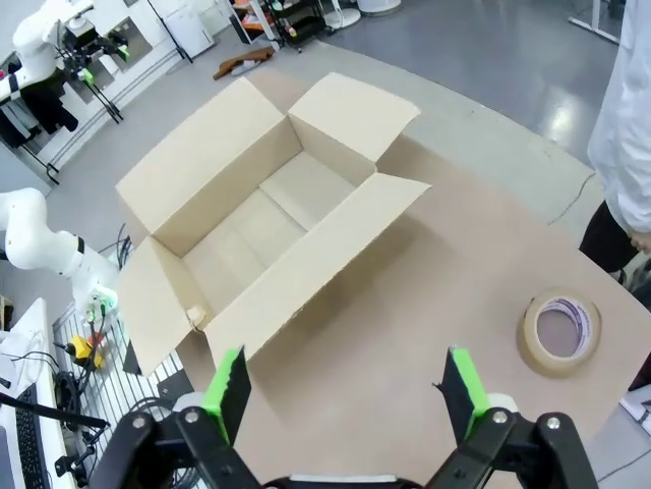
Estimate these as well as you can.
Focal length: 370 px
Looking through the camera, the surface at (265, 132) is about 64.8 cm away.
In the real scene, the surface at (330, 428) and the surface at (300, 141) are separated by 52.8 cm, point to point.
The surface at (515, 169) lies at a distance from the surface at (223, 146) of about 134.7 cm.
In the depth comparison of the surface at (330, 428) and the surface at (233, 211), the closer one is the surface at (330, 428).
